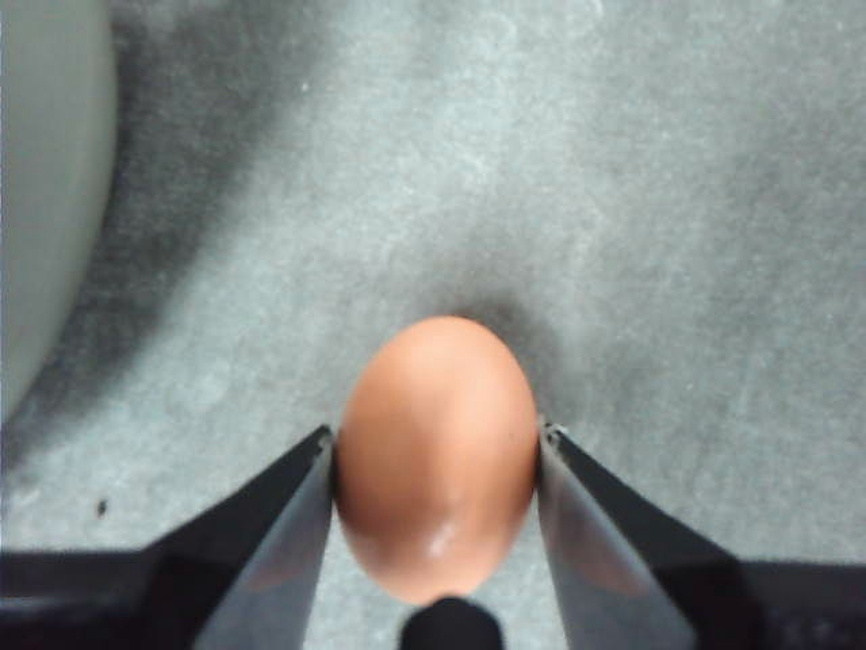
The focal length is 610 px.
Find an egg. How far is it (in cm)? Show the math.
Position in the image: (437, 440)
Endpoints: (437, 317), (437, 599)
Span in pixels = 599 - 317 = 282 px
Actual span ≈ 5.6 cm
Depth = focal length × actual span / span in pixels = 610 × 5.6 / 282 = 12.1 cm
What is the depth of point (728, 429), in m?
0.146
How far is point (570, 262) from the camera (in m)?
0.156
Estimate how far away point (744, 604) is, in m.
0.061
